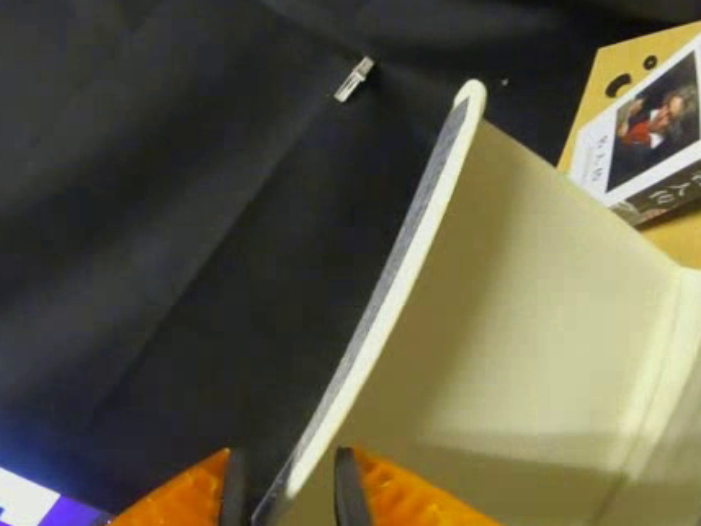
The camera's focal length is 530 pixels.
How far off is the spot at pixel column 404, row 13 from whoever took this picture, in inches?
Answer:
32.9 in
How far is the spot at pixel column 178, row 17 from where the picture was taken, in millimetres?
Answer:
833 mm
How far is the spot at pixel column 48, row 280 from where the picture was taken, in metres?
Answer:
0.740 m
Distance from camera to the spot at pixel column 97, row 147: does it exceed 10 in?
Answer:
Yes
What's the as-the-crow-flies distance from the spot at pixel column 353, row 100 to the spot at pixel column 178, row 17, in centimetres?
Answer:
36.9 cm
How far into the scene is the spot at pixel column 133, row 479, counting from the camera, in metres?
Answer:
0.778 m
